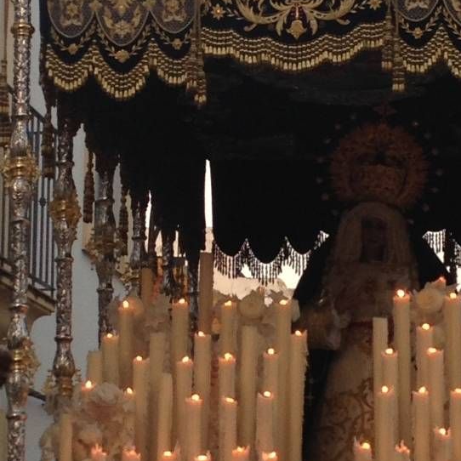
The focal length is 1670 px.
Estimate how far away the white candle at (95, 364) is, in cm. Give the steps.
Edge pixels: (94, 349), (95, 383)
Real span ≈ 14.6 cm
Span in pixels = √((95 − 94)² + (383 − 349)²) = 34 px
Distance from the camera = focal length × real span / span in pixels = 1670 × 14.6 / 34 = 717.1 cm
